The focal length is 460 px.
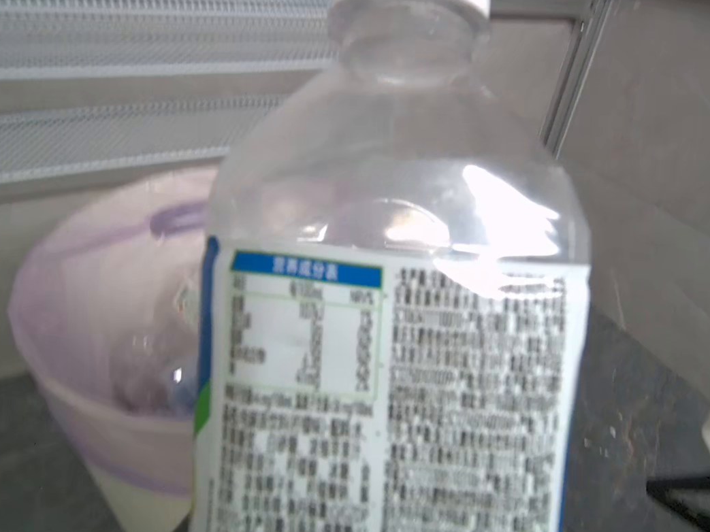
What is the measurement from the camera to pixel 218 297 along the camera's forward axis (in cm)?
6.4

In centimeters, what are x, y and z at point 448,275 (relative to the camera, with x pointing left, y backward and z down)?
(-1.3, -6.3, 0.1)

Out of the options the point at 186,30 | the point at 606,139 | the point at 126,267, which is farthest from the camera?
the point at 606,139

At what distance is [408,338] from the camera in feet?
0.21

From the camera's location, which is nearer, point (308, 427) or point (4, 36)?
point (308, 427)

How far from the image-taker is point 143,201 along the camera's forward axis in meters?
0.38

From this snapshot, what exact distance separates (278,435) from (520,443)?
0.03 m

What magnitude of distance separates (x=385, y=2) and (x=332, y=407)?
6.4 centimetres

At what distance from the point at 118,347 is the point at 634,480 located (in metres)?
0.59

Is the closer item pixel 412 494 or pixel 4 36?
pixel 412 494

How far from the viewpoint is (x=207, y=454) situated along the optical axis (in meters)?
0.06

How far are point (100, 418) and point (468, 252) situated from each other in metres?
0.21

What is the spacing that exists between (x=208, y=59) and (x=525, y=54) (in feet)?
1.76

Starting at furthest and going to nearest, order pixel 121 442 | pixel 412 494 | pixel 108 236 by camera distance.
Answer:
1. pixel 108 236
2. pixel 121 442
3. pixel 412 494

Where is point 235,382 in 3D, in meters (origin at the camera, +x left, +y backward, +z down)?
(0.016, -0.063, 0.015)

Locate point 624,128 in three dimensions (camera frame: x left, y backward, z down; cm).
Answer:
(-44.6, -73.6, -21.3)

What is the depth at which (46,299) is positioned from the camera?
11.78 inches

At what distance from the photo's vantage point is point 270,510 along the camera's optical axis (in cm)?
6.2

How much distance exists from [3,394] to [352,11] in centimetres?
66.8

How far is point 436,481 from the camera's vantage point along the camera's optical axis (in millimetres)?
62

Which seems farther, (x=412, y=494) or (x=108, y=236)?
(x=108, y=236)

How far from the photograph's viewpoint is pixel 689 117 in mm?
647

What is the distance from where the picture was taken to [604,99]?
2.474ft
